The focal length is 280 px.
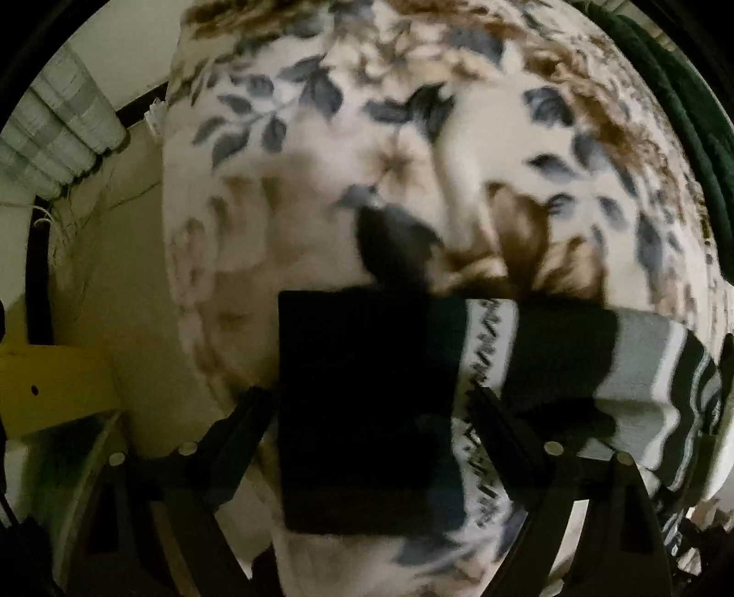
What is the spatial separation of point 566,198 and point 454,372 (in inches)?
3.91

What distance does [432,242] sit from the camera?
4.11 inches

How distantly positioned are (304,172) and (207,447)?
0.338 ft

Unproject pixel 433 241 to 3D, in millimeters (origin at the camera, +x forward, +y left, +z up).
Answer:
(104, -25, 27)

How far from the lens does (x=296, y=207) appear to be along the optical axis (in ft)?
0.33

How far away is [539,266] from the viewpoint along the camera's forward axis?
104 millimetres

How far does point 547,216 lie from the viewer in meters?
0.10

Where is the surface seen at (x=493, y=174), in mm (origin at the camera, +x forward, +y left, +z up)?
(101, -54, 58)

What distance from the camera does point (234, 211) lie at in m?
0.10

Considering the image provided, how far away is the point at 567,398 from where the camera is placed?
10.1 cm

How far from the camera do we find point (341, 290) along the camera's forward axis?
10.1cm

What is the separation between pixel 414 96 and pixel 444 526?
197 millimetres

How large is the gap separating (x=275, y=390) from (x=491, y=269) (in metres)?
0.10

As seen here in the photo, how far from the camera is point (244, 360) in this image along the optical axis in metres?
0.10
